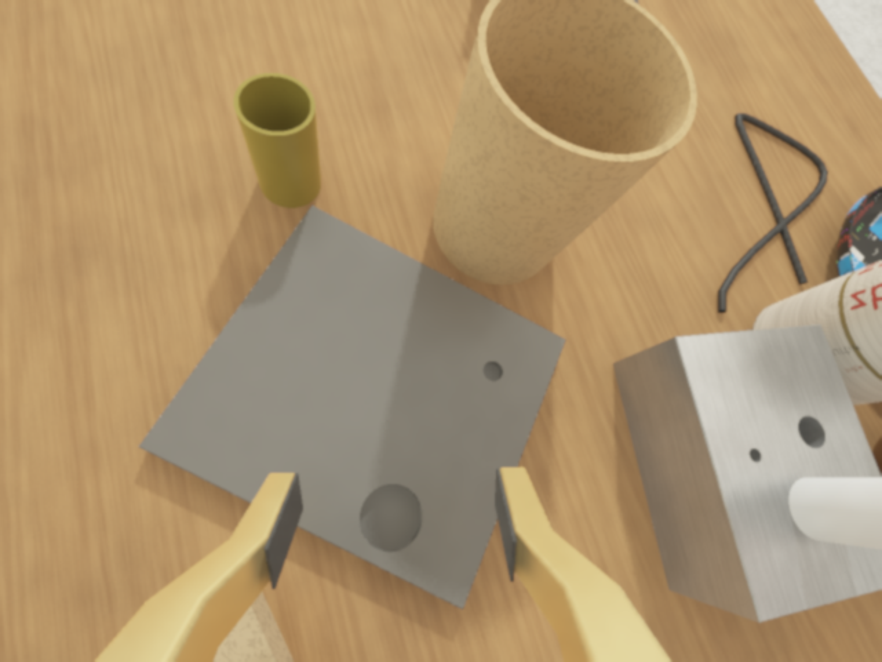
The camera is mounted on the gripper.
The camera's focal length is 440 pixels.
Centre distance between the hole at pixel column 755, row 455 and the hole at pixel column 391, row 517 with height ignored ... 5.9 inches
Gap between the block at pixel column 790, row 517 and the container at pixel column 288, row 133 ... 7.2 inches
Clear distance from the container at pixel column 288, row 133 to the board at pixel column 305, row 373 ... 0.3 inches
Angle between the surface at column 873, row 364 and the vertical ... 0°
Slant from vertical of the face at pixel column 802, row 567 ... 90°
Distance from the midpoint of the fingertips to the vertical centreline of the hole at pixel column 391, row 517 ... 0.5 inches
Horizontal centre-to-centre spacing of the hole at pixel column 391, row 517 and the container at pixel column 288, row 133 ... 7.0 inches
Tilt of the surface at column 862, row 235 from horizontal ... 0°
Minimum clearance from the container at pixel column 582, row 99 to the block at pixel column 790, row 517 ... 2.4 inches
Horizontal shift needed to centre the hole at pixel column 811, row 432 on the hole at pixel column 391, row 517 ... 7.2 inches
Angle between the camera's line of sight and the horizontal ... 69°
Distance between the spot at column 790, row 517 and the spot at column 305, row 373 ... 8.3 inches
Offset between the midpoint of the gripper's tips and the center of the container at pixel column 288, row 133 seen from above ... 6.4 inches
